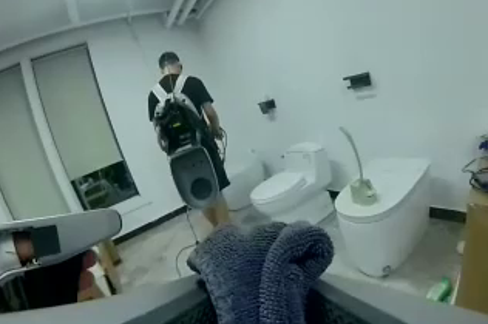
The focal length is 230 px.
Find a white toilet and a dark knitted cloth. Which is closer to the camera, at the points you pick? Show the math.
White toilet: at (294, 196), depth: about 176.9 cm
Dark knitted cloth: at (257, 275), depth: about 8.1 cm
Comparison: 8.1 < 176.9
Closer: dark knitted cloth
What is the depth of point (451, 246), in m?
1.169
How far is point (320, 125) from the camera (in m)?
2.125
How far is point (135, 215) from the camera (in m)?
2.777
